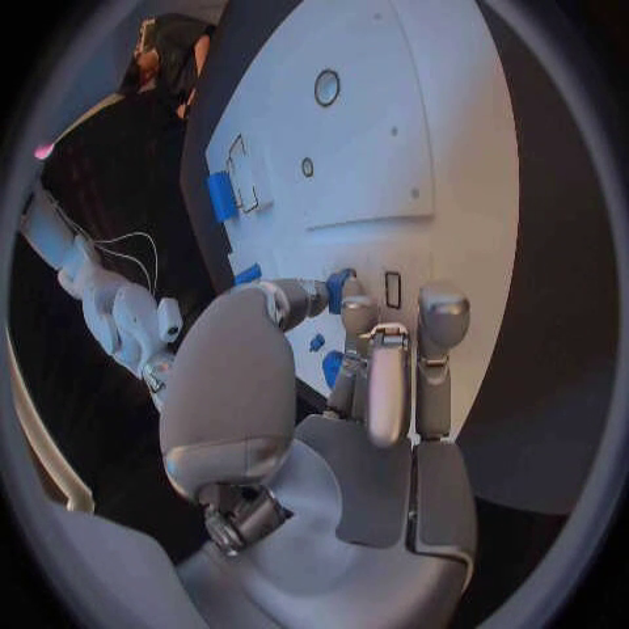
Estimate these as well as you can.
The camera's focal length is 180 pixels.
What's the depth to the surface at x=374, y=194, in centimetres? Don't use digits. Eleven centimetres
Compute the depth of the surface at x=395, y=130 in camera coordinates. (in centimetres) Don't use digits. Eight centimetres
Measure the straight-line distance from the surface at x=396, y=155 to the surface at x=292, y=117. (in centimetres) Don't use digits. Nine centimetres
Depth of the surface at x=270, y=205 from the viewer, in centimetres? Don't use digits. Nineteen centimetres
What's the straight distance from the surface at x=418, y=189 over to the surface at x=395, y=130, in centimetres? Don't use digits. Three centimetres
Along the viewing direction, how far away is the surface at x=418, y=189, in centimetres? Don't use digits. Nine centimetres
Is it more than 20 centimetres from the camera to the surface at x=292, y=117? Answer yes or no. No
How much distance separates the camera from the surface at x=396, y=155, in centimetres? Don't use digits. Nine centimetres
